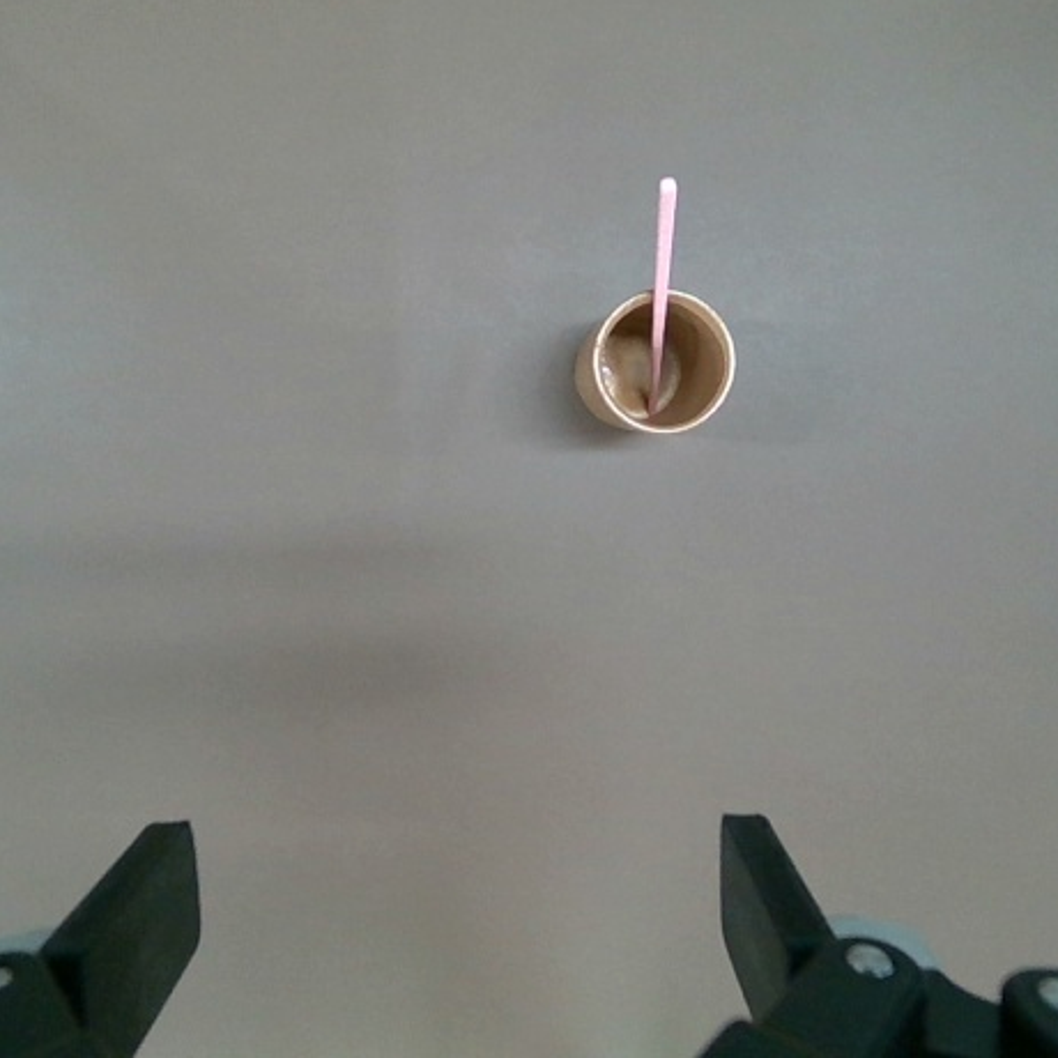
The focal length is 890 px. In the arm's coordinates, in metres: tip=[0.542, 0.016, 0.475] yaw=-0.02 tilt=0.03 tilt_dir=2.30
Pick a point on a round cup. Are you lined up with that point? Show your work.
Round cup: at (709, 362)
Spot straight below the gripper: (510, 529)
Error right in the image ~ 0.127 m
Error up in the image ~ 0.112 m
Image right, in the arm's axes = (cos(yaw), sin(yaw)) = (cos(-0.02), sin(-0.02)) = (1.000, -0.020)
Image up, in the arm's axes = (-sin(yaw), cos(yaw)) = (0.020, 1.000)
Move = error right * image right + error up * image up = 0.127 * (1.000, -0.020) + 0.112 * (0.020, 1.000) = (0.129, 0.109) m
New position = tip + move = (0.542, 0.016) + (0.129, 0.109) = (0.671, 0.125) m
Distance to move = sqrt(0.129**2 + 0.109**2) = 0.169 m
Lined up (within 0.02 m)? 0.169 >= 0.02, so no
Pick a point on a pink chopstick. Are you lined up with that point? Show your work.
Pink chopstick: at (658, 297)
Spot straight below the gripper: (510, 529)
Error right in the image ~ 0.088 m
Error up in the image ~ 0.145 m
Image right, in the arm's axes = (cos(yaw), sin(yaw)) = (cos(-0.02), sin(-0.02)) = (1.000, -0.020)
Image up, in the arm's axes = (-sin(yaw), cos(yaw)) = (0.020, 1.000)
Move = error right * image right + error up * image up = 0.088 * (1.000, -0.020) + 0.145 * (0.020, 1.000) = (0.091, 0.143) m
New position = tip + move = (0.542, 0.016) + (0.091, 0.143) = (0.633, 0.159) m
Distance to move = sqrt(0.091**2 + 0.143**2) = 0.169 m
Lined up (within 0.02 m)? 0.169 >= 0.02, so no
